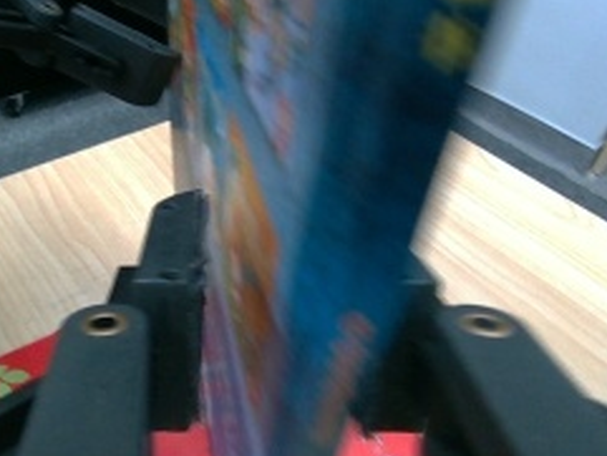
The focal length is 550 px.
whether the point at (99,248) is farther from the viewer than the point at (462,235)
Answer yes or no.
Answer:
no
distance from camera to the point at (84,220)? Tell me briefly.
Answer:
Roughly 392 mm.
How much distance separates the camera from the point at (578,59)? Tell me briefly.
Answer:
1448 mm.
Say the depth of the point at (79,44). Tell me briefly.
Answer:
Looks like 170 mm.
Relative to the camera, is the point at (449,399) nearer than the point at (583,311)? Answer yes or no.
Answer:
yes
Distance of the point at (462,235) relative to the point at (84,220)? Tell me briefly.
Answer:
Around 283 mm.
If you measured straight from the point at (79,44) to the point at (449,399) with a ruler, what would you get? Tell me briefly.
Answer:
Best guess: 159 mm.
